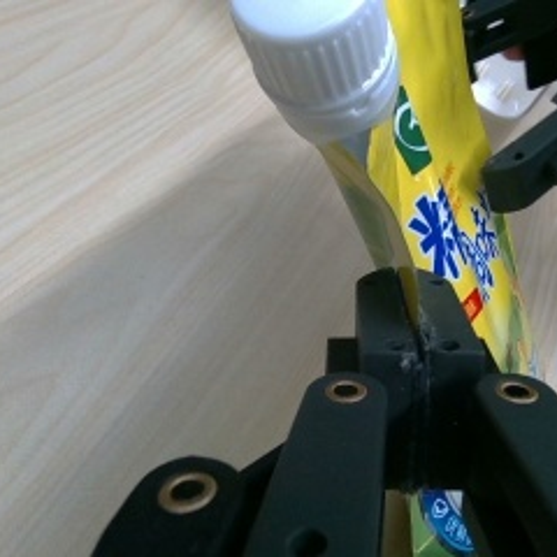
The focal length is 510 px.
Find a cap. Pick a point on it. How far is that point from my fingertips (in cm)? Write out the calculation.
Where the fingertips would meet: at (398, 312), depth ≈ 11.4 cm
Cap: at (319, 42), depth ≈ 7.4 cm
Ahead = object depth − fingertip depth = 7.4 − 11.4 = -4.0 cm
Right of the fingertips ≈ -1.5 cm
Down from the fingertips ≈ -4.2 cm
Straight-line distance = √(ahead² + right² + down²) = √((-4.0)² + (-1.5)² + (-4.2)²) = 6.0 cm
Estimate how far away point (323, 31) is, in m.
0.074
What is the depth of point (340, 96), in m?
0.082
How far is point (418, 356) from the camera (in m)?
0.079
